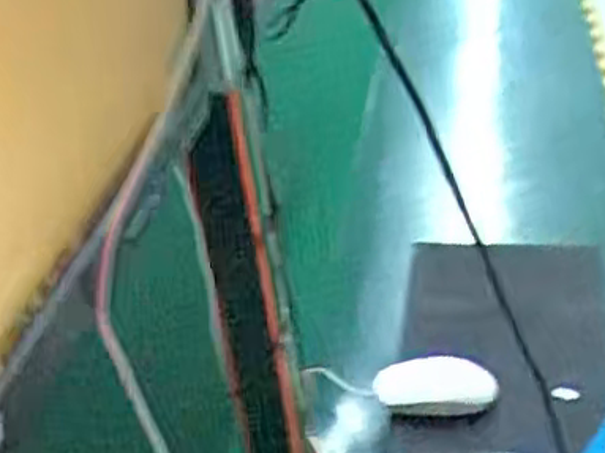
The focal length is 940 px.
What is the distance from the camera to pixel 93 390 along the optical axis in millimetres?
433

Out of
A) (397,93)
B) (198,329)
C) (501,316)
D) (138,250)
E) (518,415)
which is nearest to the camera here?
(138,250)

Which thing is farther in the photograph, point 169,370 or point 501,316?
point 501,316

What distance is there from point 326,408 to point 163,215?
415 mm

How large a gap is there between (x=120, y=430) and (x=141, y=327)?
21.3cm

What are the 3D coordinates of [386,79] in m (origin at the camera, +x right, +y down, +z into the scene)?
(0.130, -0.228, 1.463)

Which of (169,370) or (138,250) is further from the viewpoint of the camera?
(169,370)

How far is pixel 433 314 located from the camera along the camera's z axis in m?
1.005

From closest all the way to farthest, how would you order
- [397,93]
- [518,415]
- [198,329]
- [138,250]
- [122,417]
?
[122,417], [138,250], [198,329], [518,415], [397,93]

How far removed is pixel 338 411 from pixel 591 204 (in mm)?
840

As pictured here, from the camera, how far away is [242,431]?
2.469ft

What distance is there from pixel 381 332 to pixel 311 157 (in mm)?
305

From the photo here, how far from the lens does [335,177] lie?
1.372 m

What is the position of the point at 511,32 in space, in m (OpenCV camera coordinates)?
(0.440, -0.410, 1.988)

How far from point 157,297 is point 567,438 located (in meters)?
0.441

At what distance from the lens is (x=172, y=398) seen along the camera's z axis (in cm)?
71.2

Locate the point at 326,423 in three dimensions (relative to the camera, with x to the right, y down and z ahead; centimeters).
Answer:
(2.3, 19.5, 93.0)

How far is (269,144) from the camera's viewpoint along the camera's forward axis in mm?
1137

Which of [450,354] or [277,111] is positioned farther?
[277,111]

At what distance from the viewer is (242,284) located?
681 millimetres

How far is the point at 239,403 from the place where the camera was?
0.742 m

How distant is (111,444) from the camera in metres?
0.456

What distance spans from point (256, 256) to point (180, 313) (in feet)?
0.220
